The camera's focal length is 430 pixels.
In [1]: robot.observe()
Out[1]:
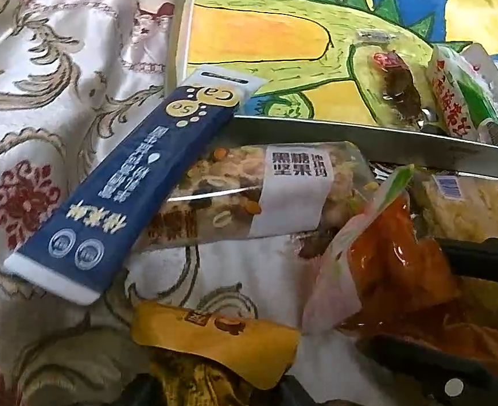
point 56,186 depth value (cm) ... 18.3
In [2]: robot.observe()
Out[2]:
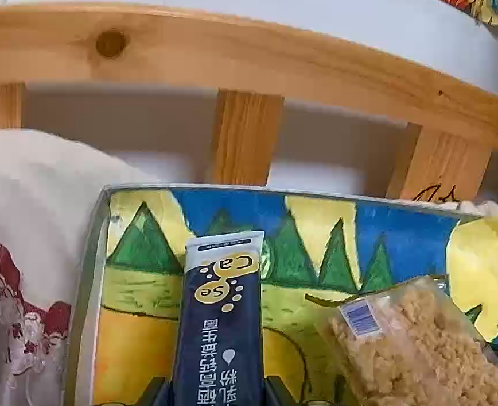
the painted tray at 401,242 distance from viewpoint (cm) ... 30.8
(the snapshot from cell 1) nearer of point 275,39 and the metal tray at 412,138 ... metal tray at 412,138
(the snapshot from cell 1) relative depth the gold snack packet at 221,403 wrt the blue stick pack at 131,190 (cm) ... -3.9
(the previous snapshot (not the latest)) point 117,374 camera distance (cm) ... 14.6
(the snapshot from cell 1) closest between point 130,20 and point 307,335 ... point 307,335
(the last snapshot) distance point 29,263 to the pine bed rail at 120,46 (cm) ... 14.9
